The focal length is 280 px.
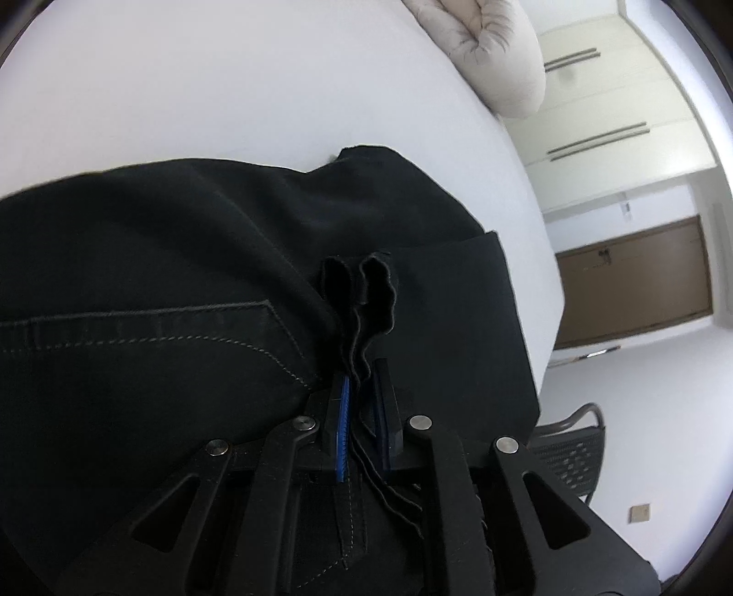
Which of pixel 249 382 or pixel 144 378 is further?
pixel 249 382

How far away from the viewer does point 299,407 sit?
0.314ft

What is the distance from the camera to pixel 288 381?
0.319 ft

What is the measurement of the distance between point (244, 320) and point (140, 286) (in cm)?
3.8

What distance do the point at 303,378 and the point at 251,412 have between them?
2.3 centimetres

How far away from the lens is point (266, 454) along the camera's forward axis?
2.41 inches

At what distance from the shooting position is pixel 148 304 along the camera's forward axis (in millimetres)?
69

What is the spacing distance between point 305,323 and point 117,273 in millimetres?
70

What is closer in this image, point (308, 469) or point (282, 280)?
point (308, 469)

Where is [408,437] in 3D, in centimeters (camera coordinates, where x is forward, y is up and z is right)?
(7.4, -4.0, 1.4)

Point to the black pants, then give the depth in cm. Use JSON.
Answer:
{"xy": [183, 257], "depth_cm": 7.7}

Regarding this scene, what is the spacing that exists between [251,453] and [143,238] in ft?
0.232

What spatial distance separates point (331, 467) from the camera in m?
0.065

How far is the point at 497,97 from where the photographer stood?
64.0 cm

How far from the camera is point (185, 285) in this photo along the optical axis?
0.255ft

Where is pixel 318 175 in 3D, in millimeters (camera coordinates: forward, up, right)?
(123, 58, -19)

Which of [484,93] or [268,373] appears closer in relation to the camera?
[268,373]

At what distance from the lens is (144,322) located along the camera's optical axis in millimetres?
67
